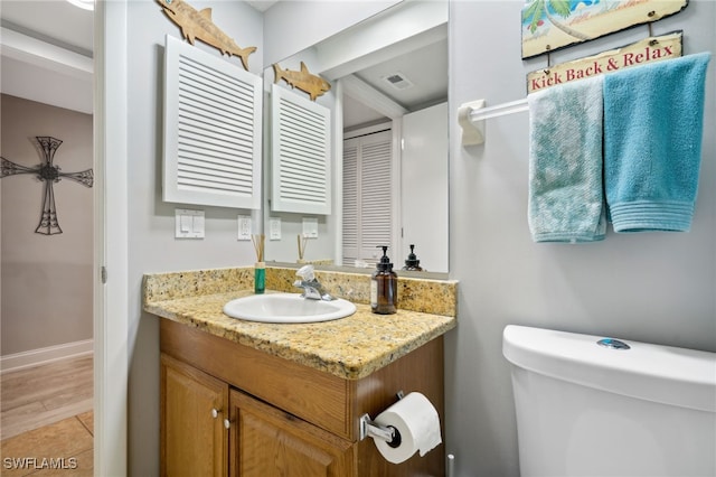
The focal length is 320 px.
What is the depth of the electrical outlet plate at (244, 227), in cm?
159.4
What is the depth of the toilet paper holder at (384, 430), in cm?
68.3
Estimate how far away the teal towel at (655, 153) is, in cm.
67.9
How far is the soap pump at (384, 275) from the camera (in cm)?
105.0
